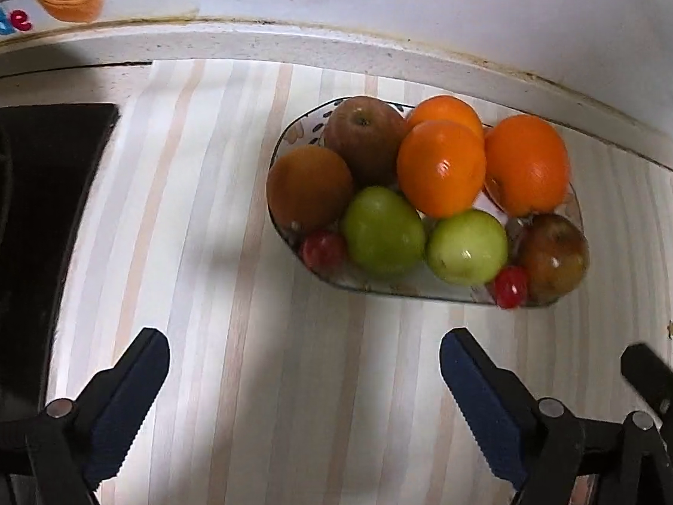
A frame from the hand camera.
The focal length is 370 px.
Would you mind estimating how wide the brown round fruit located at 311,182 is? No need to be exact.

2 inches.

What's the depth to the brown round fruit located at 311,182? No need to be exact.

9 inches.

